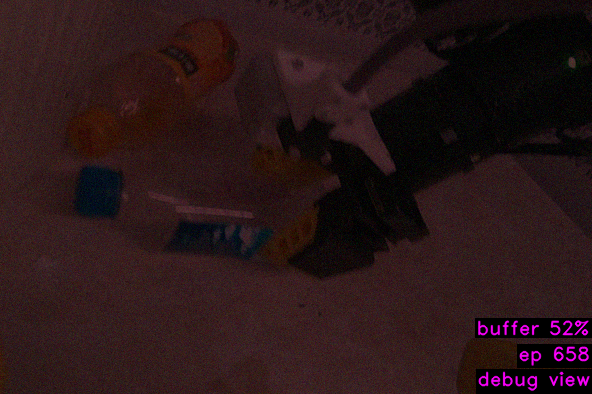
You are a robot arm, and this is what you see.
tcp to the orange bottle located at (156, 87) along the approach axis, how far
That'd be 10.1 inches.

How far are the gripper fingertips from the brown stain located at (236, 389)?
Something like 6.8 inches.

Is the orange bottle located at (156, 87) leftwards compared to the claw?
Yes.

